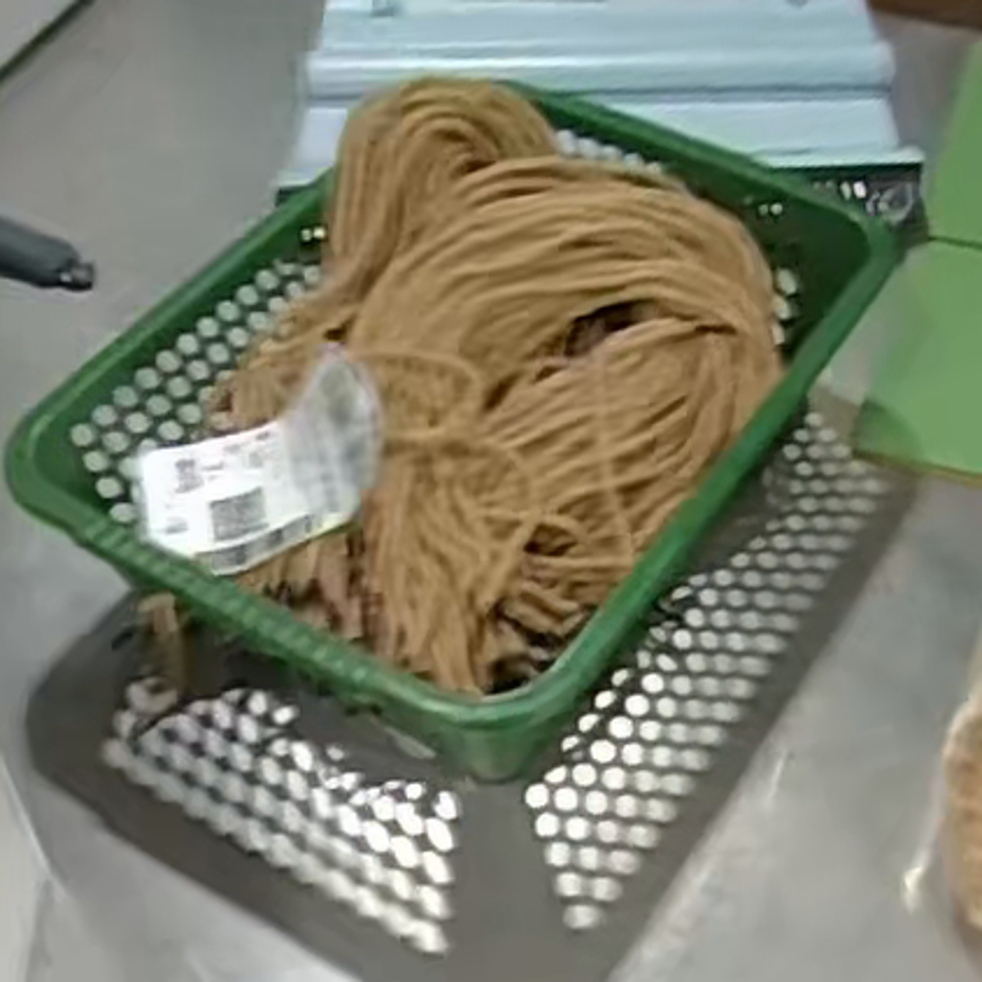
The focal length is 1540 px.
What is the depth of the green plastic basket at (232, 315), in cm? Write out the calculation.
Endpoints: (625, 112), (264, 659)
True span ≈ 31.8 cm
Span in the image = √((625 − 264)² + (659 − 112)²) = 655 px
Distance from the camera = focal length × true span ÷ span in the image = 1540 × 31.8 ÷ 655 = 74.8 cm
